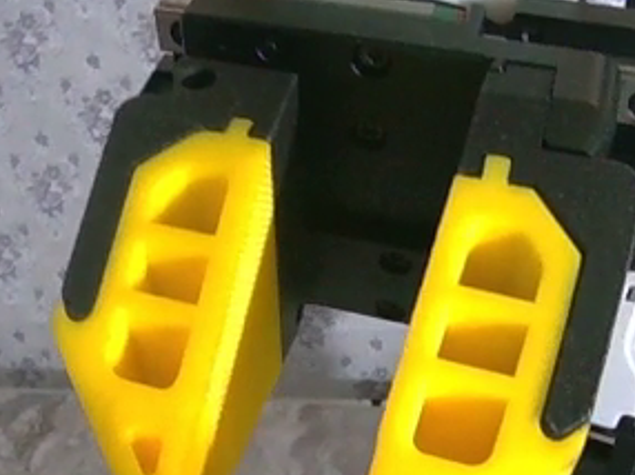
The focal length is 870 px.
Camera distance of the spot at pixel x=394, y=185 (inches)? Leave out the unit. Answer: 6.3
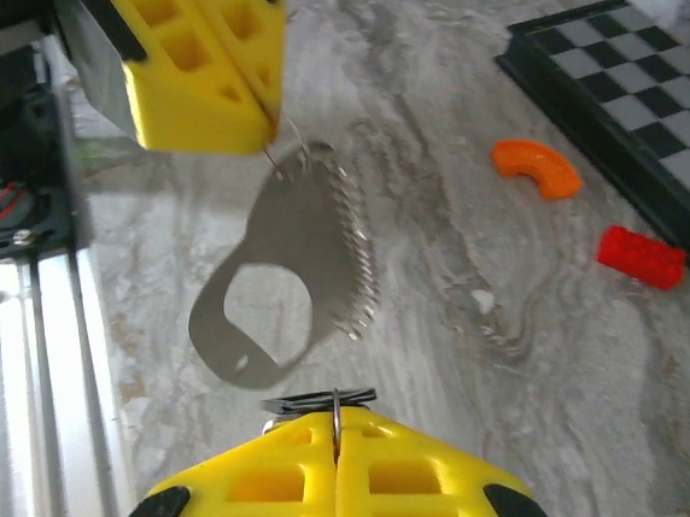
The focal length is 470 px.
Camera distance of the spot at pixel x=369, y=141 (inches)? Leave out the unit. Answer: 18.6
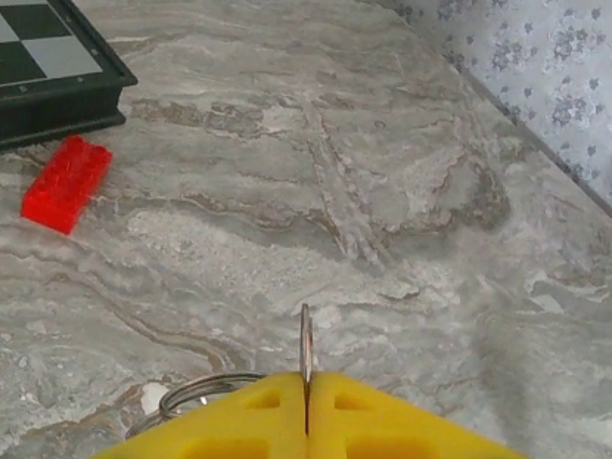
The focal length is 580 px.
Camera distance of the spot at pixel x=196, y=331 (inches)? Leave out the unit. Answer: 14.0
